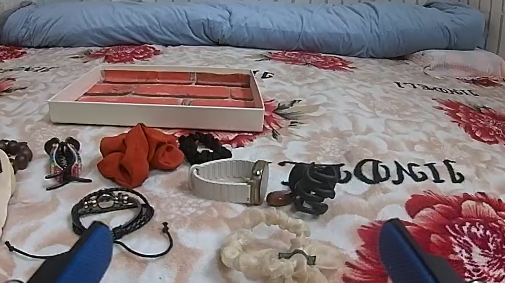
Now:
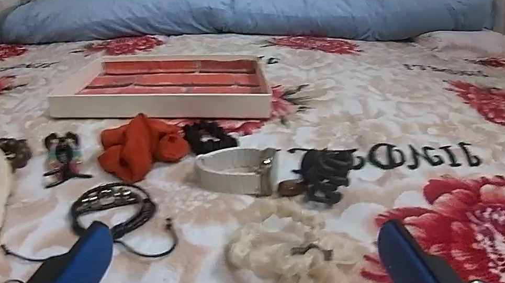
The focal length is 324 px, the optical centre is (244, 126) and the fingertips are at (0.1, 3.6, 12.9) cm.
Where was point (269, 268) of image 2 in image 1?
[257, 270]
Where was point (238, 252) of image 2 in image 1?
[229, 255]
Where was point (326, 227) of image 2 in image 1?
[311, 235]
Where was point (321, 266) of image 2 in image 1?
[305, 270]
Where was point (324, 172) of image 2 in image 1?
[312, 185]
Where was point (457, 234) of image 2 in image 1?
[435, 245]
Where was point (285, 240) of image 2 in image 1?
[273, 246]
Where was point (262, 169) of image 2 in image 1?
[253, 180]
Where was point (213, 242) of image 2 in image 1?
[206, 245]
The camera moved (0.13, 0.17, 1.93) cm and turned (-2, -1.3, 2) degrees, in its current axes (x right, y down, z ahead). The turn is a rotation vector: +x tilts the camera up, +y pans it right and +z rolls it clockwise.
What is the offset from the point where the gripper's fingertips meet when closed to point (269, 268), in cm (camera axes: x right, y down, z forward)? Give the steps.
Match in image 1: (257, 270)
Lens distortion: too large to triangulate
Depth by eye: about 17.4 cm
Right of the camera: about 1.4 cm
Down from the camera: about 8.2 cm
From the fingertips = (right, down, depth) - fingertips = (1.4, 8.2, 17.4) - (0.1, 3.6, 12.9) = (1.3, 4.6, 4.5) cm
Would closing now pinch that exact spot? no
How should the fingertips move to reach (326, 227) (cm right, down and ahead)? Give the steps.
Match in image 1: (311, 235)
Lens distortion: small
With the camera's turn undone = (311, 235) rotated by (2, 1.3, -2) degrees = (321, 221)
Parallax in y = 221 - 227 = -6 px, too small to triangulate
Depth by eye: about 23.5 cm
Right of the camera: about 6.3 cm
Down from the camera: about 7.8 cm
From the fingertips = (right, down, depth) - fingertips = (6.3, 7.8, 23.5) - (0.1, 3.6, 12.9) = (6.2, 4.2, 10.6) cm
Would closing now pinch that exact spot? no
